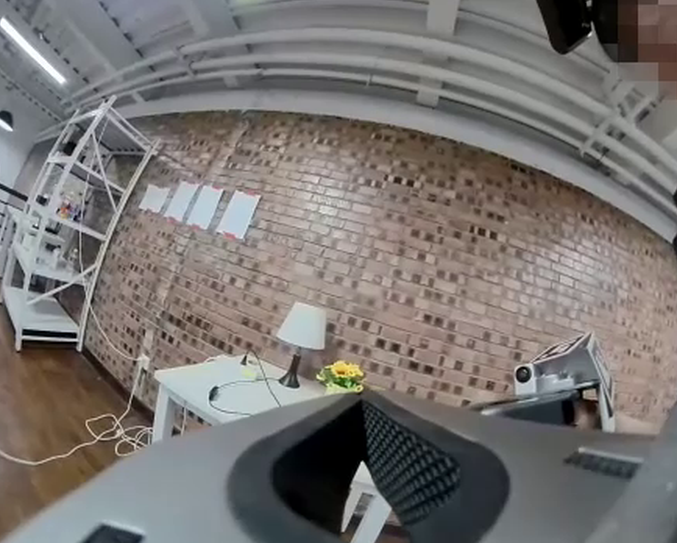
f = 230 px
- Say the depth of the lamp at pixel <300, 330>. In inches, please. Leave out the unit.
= 36.4
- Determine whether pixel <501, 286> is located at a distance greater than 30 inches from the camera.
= Yes
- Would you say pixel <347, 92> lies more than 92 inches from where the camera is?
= No
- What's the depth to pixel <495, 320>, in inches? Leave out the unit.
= 39.9
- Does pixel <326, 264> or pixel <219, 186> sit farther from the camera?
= pixel <219, 186>
